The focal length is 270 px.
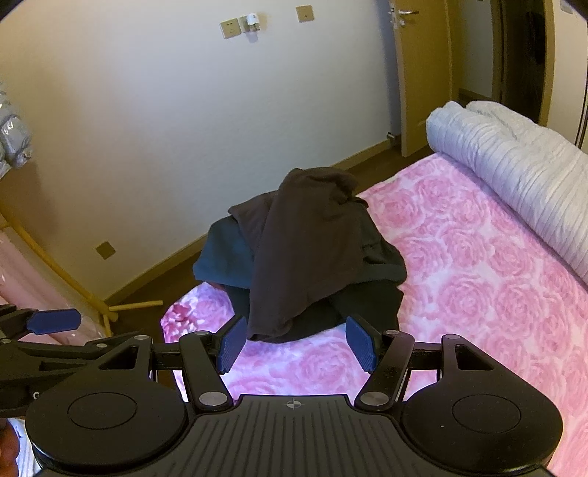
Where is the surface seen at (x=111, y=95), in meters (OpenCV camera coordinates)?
(-0.570, -0.499, 0.615)

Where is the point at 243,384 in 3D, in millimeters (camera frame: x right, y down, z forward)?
(-54, 170, 298)

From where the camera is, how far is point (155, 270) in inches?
44.27

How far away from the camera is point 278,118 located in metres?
0.97

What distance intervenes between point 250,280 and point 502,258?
367mm

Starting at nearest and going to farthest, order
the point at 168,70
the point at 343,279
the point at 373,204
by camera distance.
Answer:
the point at 343,279
the point at 373,204
the point at 168,70

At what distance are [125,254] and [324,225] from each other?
3.387 ft

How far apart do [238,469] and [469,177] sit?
544 mm

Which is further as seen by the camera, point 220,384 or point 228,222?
point 228,222

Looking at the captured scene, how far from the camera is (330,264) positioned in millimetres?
284

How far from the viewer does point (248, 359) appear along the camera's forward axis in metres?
0.32

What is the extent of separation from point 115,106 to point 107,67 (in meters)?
0.15

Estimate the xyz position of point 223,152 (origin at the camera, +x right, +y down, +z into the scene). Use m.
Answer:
(-0.243, -0.372, 0.959)

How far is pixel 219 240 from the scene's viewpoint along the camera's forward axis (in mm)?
313

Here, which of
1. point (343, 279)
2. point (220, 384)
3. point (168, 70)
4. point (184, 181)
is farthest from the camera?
point (184, 181)

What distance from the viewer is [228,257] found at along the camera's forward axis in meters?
0.31

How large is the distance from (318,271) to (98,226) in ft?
3.24

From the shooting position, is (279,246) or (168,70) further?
(168,70)

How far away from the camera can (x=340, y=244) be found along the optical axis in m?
0.29

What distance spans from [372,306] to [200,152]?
0.87 meters

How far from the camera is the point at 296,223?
0.933ft

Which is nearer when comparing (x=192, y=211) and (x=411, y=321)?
(x=411, y=321)

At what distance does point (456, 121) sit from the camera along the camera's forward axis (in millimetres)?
392
